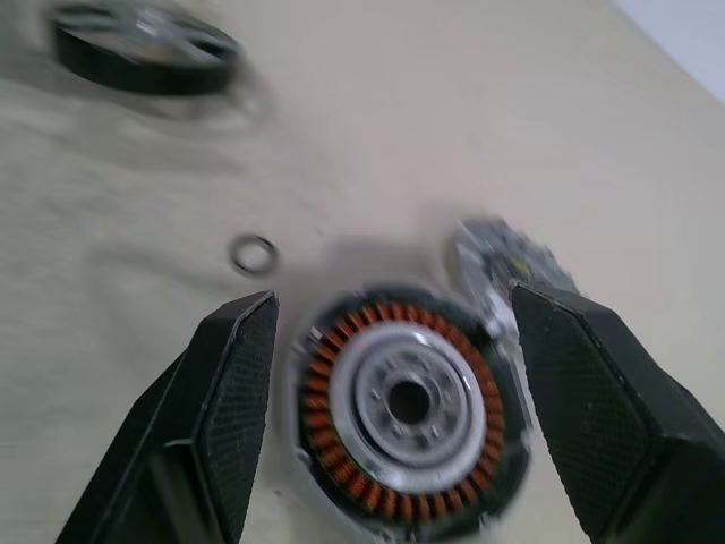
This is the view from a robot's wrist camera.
Depth comparison of the lid at 506,264 and the motor housing at 408,409: the farther is the lid.
The z-distance from the camera to the point at 448,341 is 16.4 cm.
Relative to the camera, the point at 310,193 sits at a depth of 21.0 cm.
